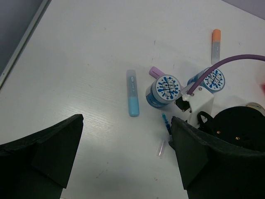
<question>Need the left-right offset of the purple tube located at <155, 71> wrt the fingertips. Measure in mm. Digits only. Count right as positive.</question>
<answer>+64</answer>
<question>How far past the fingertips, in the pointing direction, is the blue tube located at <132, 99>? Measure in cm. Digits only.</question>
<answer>17.1</answer>
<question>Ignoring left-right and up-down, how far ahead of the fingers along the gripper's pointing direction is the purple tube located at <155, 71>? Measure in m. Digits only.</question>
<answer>0.248</answer>
